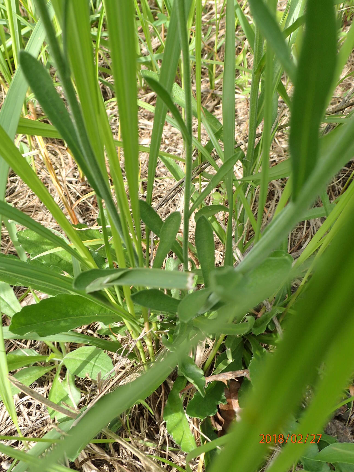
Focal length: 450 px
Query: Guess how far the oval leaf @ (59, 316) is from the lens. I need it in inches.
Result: 10.7 in
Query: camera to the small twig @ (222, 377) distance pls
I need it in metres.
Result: 0.288 m
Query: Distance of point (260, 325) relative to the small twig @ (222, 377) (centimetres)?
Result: 4.1 cm
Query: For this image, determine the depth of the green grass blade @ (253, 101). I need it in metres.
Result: 0.262 m
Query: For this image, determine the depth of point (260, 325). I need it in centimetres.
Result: 29.1 cm
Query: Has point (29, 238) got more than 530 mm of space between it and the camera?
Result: no
